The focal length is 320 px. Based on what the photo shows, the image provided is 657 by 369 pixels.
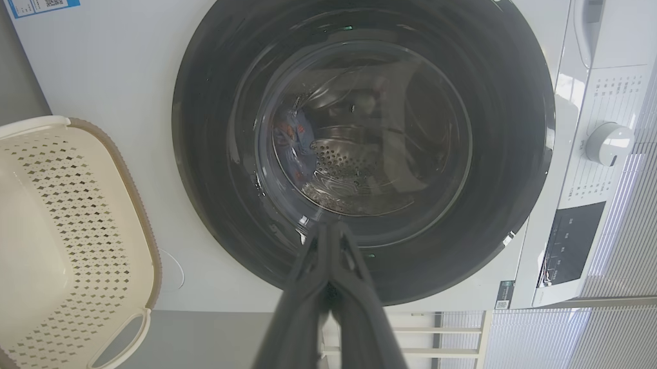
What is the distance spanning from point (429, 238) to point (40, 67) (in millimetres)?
600

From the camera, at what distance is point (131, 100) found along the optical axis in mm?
437

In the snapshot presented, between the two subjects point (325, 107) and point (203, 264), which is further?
point (203, 264)

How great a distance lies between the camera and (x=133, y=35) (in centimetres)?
40.0

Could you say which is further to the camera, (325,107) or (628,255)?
(628,255)

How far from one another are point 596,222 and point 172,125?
2.055 ft

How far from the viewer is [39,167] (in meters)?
0.435

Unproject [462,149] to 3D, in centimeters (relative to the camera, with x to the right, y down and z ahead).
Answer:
(18.1, -4.7, 41.9)

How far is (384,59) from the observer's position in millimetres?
404

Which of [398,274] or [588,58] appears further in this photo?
[398,274]

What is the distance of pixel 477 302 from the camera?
523mm

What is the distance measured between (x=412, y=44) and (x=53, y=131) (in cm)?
44.2

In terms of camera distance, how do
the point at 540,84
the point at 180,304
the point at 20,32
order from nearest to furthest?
the point at 540,84, the point at 20,32, the point at 180,304

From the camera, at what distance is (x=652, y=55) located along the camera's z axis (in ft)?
1.174

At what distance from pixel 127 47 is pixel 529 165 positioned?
1.721ft

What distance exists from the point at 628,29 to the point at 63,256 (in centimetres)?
82.7

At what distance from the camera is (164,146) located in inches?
18.13

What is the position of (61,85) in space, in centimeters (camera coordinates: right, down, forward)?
(-37.0, -13.8, 43.8)

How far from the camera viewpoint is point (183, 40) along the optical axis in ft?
1.299

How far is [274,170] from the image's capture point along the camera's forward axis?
0.493m

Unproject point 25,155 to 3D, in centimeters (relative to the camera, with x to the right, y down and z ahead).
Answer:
(-41.0, -4.0, 42.2)

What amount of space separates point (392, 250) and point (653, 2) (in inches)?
17.41

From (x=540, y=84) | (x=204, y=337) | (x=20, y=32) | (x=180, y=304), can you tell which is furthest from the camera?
(x=204, y=337)
